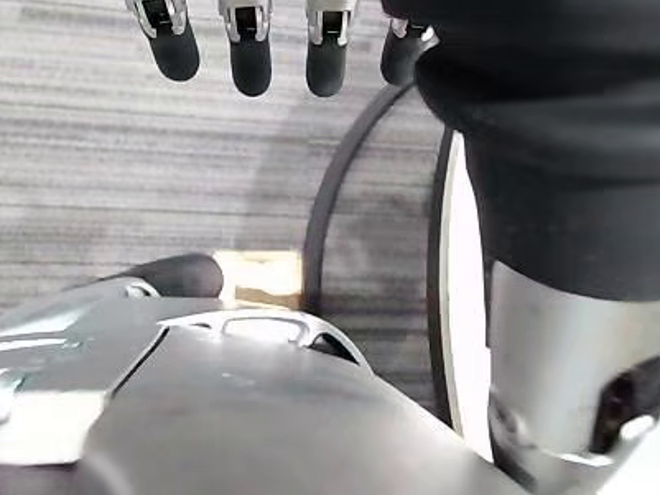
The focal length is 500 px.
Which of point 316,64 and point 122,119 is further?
point 122,119

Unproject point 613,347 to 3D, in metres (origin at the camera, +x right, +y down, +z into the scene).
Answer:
(0.038, 0.013, 0.071)

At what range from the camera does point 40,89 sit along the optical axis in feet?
1.784

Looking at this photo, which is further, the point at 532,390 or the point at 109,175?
the point at 109,175

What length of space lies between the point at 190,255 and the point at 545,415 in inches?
20.51

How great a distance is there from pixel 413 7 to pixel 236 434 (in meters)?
0.084

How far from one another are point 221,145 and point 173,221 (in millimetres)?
106

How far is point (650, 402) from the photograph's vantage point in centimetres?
7.7

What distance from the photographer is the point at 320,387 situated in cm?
12.3

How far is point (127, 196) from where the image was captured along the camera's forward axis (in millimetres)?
558

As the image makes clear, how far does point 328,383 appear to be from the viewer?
125mm

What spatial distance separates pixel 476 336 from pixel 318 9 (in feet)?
0.571

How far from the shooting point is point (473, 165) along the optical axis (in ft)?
0.226

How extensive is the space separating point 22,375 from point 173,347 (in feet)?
0.124

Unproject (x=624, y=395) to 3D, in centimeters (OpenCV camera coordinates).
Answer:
(4.2, 2.1, 7.6)

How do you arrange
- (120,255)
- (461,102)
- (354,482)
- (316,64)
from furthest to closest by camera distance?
(120,255)
(316,64)
(354,482)
(461,102)

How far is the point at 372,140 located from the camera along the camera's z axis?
624 mm

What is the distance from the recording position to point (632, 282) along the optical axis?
0.065 m

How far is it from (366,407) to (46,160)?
0.556 meters

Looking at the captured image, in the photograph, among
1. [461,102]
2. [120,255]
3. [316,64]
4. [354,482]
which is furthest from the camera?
[120,255]

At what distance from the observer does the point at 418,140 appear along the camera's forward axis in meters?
0.636

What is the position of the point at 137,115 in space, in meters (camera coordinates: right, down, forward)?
(-0.227, -0.155, 0.564)
